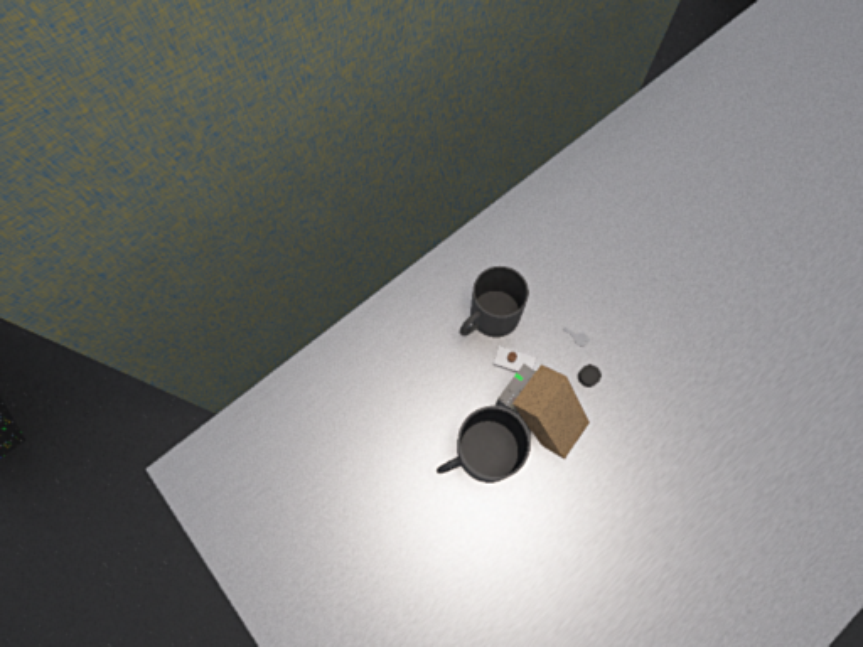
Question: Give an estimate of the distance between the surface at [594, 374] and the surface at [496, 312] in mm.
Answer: 181 millimeters.

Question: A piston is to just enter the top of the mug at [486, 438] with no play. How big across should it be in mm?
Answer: 90 millimeters.

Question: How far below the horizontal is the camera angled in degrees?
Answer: 71 degrees.

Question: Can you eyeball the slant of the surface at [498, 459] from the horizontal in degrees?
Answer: 0 degrees.

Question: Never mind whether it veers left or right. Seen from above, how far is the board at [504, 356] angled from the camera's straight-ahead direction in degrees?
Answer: 67 degrees.

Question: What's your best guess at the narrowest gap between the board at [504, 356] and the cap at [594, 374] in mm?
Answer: 69 millimeters.

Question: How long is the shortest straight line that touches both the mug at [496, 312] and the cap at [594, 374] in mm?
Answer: 120 millimeters.

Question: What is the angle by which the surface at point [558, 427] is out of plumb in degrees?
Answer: 31 degrees.

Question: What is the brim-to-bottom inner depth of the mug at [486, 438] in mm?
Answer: 101 millimeters.

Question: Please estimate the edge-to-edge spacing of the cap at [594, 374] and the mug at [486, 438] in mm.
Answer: 131 millimeters.

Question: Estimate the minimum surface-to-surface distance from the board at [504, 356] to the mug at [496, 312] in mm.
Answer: 16 millimeters.

